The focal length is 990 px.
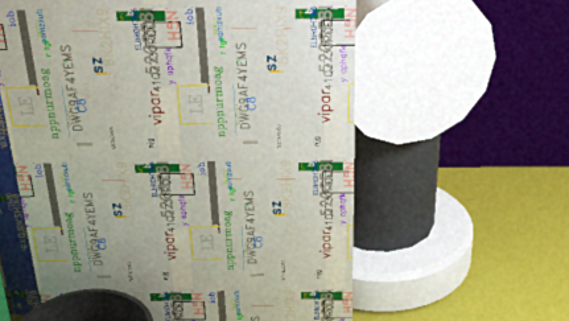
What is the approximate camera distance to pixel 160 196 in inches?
23.58

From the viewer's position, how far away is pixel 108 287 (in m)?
0.636

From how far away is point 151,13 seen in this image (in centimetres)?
53.8

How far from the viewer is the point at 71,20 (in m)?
0.541

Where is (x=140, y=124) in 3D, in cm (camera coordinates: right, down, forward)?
(-8.3, -2.1, 57.4)

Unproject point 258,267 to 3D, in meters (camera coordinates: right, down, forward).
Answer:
(-0.017, 0.067, 0.625)

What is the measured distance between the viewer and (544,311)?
0.718m

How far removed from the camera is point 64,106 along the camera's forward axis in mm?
569

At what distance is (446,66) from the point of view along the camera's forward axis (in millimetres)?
638

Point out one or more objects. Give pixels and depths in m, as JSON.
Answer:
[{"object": "box", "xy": [188, 132], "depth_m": 0.576}]

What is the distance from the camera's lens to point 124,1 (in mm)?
535
